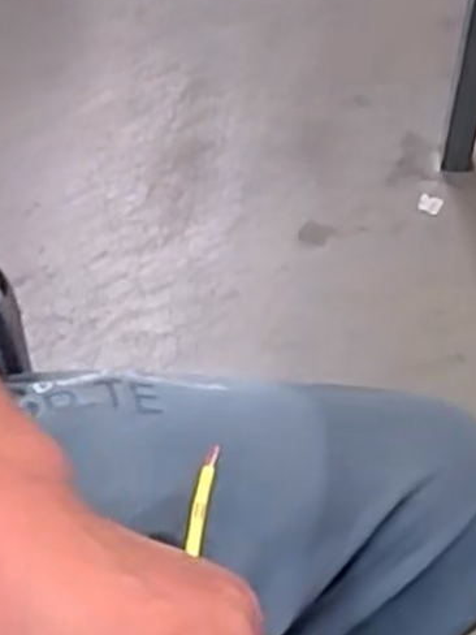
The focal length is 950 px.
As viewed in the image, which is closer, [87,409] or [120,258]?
[87,409]

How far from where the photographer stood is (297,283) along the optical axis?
1163mm

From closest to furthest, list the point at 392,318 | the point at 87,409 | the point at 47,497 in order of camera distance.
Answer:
1. the point at 47,497
2. the point at 87,409
3. the point at 392,318

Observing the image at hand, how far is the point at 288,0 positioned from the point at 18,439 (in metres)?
1.205

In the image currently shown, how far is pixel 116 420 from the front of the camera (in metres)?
0.526

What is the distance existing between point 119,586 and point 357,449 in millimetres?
254

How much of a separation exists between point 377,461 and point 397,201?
0.720 m

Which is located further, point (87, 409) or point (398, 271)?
point (398, 271)

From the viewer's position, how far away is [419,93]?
4.198ft

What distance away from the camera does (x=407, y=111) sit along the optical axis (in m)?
1.274

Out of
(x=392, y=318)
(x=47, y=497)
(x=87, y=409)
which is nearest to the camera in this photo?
(x=47, y=497)

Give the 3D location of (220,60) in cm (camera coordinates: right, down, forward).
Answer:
(-2.8, -38.4, 139.6)

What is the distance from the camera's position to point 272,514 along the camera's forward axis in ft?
1.746

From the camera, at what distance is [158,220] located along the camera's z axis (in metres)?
1.214

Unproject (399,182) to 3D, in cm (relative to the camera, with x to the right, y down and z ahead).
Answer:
(21.3, -17.7, 122.9)

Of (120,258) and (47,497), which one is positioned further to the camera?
(120,258)

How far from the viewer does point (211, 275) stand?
1.168 meters

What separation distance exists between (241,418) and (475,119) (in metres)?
0.738

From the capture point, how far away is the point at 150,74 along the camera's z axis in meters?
1.317

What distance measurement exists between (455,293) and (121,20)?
24.60 inches

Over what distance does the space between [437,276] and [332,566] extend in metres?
0.672

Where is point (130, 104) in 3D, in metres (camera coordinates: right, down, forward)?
(-0.146, -0.290, 1.291)

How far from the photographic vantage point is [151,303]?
1.150 m
